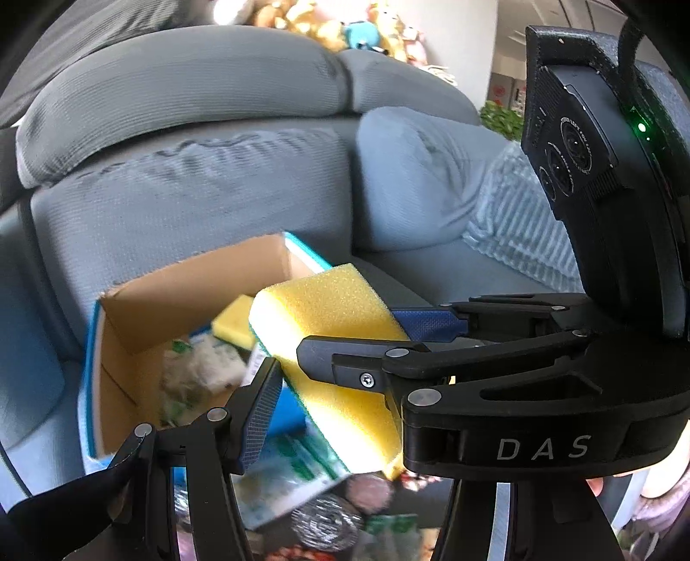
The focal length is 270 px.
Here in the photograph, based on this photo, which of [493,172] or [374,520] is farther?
[493,172]

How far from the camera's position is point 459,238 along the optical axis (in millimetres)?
682

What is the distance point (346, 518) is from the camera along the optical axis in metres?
0.180

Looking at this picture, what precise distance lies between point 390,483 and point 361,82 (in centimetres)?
71.0

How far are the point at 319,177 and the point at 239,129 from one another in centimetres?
18.4

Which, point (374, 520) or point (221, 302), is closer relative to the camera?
point (374, 520)

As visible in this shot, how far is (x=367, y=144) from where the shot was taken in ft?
1.580

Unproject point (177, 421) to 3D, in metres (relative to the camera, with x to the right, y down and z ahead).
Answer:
(-0.197, 0.151, 0.247)

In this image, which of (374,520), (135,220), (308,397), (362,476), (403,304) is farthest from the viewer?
(403,304)

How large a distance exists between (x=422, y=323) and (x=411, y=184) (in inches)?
18.63

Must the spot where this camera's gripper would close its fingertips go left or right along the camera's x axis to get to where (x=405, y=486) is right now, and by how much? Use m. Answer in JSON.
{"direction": "right", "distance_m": 0.065}

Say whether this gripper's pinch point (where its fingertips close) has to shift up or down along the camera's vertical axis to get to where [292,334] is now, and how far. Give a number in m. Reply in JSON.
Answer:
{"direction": "up", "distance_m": 0.020}

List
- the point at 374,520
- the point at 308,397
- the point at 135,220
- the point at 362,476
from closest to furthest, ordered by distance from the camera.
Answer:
the point at 308,397 < the point at 374,520 < the point at 362,476 < the point at 135,220

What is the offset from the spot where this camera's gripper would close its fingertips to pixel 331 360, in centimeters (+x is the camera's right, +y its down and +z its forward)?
(-0.3, -1.4, -4.8)

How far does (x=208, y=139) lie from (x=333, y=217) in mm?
264

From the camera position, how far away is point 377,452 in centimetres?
8.8

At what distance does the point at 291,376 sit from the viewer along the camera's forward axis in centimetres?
10.3

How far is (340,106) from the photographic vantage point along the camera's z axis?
0.482 m

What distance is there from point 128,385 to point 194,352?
122 mm

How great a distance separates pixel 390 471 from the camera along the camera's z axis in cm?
22.2

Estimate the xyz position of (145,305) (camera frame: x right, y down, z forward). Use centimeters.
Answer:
(-28.9, 1.5, 31.4)

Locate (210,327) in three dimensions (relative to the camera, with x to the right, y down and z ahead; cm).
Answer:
(-20.2, 5.0, 37.1)

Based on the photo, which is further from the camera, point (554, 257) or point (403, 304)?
point (554, 257)

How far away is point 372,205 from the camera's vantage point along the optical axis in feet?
1.809

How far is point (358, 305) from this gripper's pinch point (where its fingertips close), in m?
0.033

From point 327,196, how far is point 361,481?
0.430m

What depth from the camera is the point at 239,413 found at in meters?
0.071
